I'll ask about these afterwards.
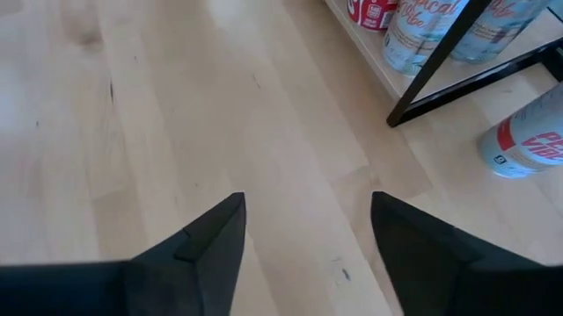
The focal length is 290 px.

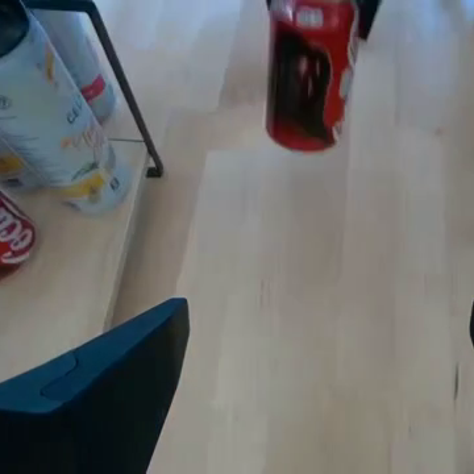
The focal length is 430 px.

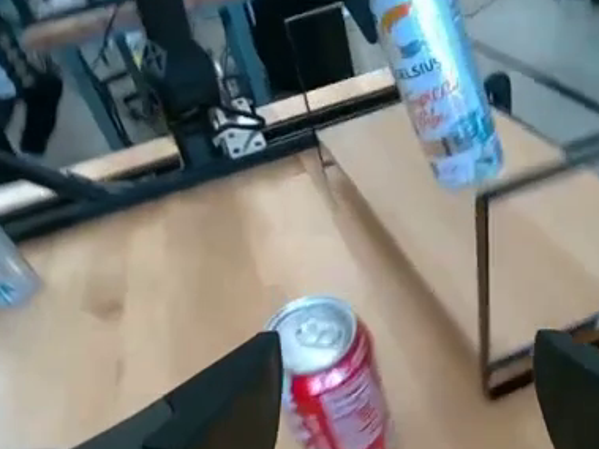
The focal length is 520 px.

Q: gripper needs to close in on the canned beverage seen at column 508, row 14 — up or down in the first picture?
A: Up
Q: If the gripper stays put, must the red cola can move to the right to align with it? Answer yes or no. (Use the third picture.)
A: Yes
